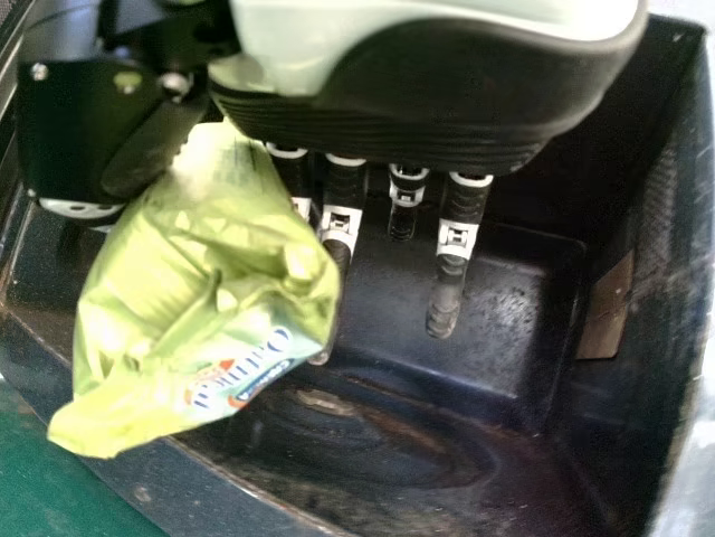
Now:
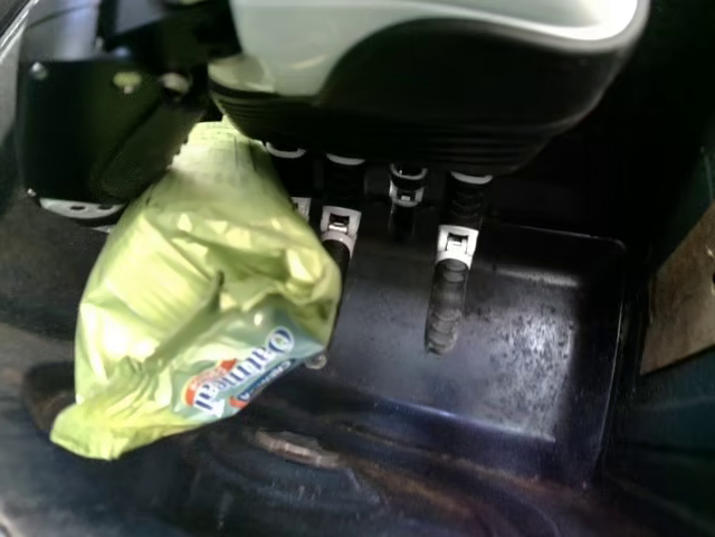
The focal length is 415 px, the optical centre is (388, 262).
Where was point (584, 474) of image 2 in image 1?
[537, 427]
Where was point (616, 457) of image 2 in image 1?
[556, 416]
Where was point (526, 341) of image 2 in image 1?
[498, 317]
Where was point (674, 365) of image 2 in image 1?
[591, 359]
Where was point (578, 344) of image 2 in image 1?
[540, 322]
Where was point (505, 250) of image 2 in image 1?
[487, 242]
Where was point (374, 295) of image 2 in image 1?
[377, 272]
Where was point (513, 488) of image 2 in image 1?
[478, 433]
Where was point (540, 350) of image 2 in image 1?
[509, 325]
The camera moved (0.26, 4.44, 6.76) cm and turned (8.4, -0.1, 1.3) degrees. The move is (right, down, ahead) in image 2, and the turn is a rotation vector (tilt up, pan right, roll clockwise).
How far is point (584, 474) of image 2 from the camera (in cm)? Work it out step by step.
In image 1: (537, 427)
Lens distortion: too large to triangulate
Depth by eye ~ 23.4 cm
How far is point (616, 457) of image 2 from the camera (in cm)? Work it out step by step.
In image 1: (556, 416)
Lens distortion: too large to triangulate
Depth by eye ~ 19.9 cm
